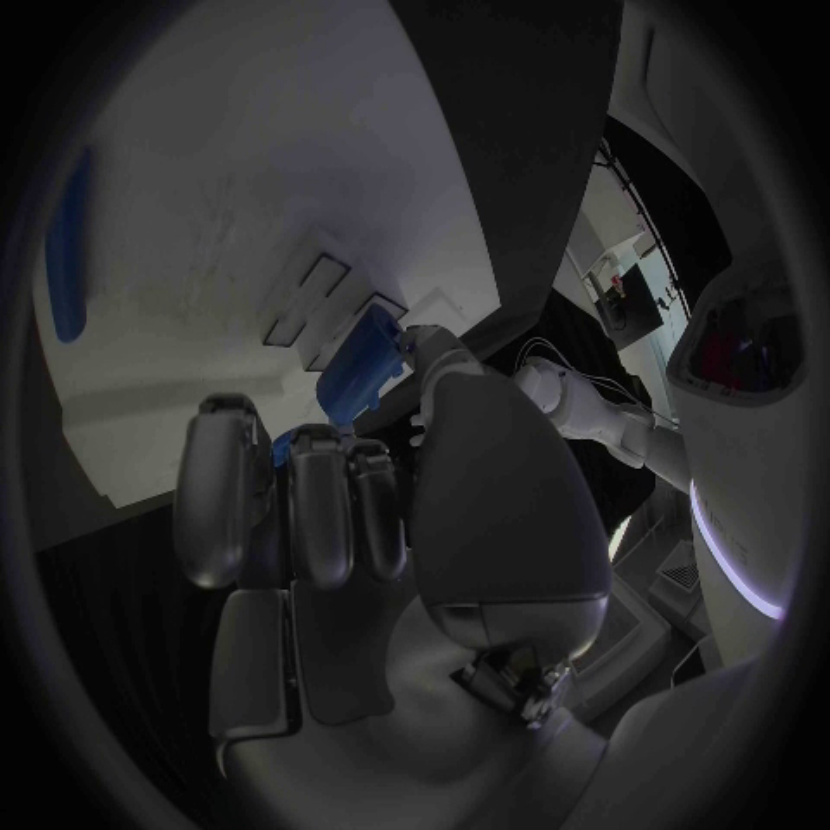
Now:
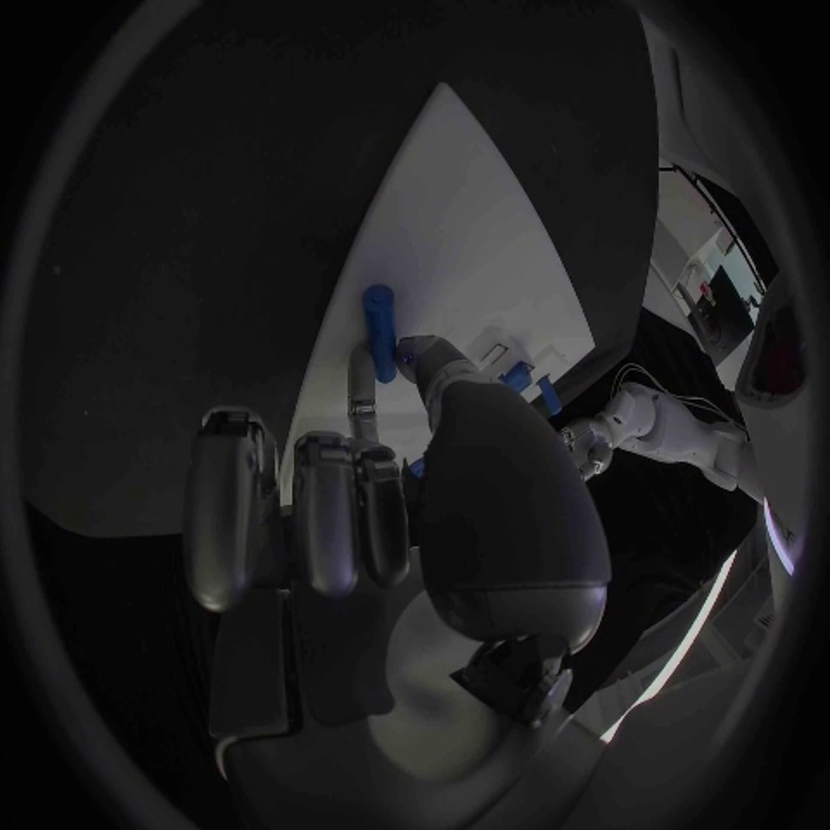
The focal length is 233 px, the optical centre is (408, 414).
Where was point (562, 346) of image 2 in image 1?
[460, 298]
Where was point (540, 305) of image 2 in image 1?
[415, 209]
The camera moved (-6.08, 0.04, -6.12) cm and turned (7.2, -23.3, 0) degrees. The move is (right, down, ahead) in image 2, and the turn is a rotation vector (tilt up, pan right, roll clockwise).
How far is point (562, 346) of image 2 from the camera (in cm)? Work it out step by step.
In image 1: (460, 298)
Lens distortion: too large to triangulate
Estimated depth: about 24.1 cm
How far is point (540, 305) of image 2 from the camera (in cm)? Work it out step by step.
In image 1: (415, 209)
Lens distortion: too large to triangulate
Estimated depth: about 16.1 cm
